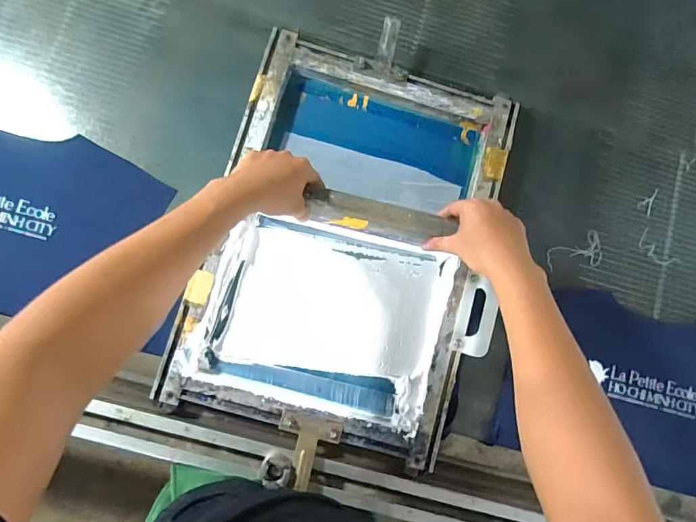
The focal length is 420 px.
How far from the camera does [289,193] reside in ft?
1.547

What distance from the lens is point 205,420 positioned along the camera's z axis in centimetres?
58.7

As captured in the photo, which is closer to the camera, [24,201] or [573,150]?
[24,201]

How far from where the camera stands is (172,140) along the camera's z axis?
0.637m

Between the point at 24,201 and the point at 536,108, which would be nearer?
the point at 24,201

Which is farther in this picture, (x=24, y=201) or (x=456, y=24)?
(x=456, y=24)

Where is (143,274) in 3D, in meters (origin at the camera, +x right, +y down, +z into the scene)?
(-0.168, 0.012, 0.343)

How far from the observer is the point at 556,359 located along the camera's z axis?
0.372 m

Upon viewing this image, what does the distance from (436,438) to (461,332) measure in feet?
0.500

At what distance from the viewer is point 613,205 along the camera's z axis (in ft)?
2.234

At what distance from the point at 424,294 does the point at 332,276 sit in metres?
0.141

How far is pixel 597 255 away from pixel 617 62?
36.0cm

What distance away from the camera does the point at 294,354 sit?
2.031 feet

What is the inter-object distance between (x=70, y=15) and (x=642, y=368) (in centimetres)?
102.6

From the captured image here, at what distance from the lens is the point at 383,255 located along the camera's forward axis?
0.632 metres

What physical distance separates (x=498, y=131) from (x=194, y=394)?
59.6 centimetres

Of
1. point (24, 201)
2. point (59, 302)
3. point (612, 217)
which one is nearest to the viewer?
point (59, 302)

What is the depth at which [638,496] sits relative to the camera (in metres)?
0.298

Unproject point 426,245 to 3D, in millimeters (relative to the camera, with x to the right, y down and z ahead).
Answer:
(102, -20, 541)

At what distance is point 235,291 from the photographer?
61.2 centimetres

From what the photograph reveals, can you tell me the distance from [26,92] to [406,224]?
60.0cm

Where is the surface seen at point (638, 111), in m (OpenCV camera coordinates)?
(0.498, -0.256, 0.714)

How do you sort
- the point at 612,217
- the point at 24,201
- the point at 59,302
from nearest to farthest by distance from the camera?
the point at 59,302 < the point at 24,201 < the point at 612,217
